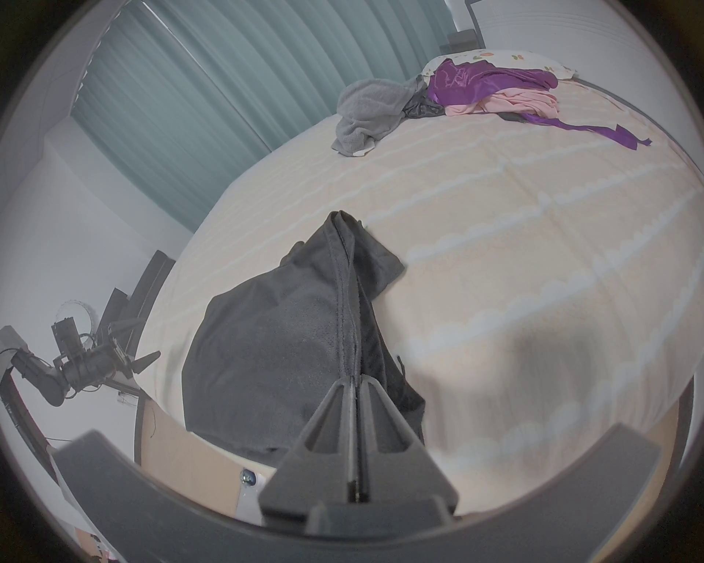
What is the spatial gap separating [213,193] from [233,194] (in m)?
1.223

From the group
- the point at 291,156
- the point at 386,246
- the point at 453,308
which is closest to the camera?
the point at 453,308

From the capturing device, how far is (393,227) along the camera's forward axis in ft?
0.622

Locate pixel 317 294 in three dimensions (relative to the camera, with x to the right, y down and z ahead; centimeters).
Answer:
(-3.0, 1.1, 16.7)

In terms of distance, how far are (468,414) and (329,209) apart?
27.6 centimetres

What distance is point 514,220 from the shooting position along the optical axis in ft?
0.425

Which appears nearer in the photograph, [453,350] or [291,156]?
[453,350]

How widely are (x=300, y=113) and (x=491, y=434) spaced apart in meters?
1.733

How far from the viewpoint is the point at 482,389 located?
8.9cm

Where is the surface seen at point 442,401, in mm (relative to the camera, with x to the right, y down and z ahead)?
(55, 72, 97)

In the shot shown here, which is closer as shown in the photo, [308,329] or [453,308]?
[453,308]

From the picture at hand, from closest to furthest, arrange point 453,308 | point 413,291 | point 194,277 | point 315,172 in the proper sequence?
point 453,308 < point 413,291 < point 315,172 < point 194,277

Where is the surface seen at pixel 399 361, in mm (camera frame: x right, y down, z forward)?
(33, 55, 123)

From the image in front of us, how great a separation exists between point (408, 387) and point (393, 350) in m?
0.028

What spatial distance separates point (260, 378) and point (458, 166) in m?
0.319

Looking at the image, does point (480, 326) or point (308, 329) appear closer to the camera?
point (480, 326)

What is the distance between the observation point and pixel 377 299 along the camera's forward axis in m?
0.155

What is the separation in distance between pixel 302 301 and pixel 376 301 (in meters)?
0.068

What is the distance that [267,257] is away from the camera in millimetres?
280

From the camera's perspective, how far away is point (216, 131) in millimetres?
1089

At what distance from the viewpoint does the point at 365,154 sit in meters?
0.323

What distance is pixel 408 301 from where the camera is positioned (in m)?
0.143

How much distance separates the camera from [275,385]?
0.471ft
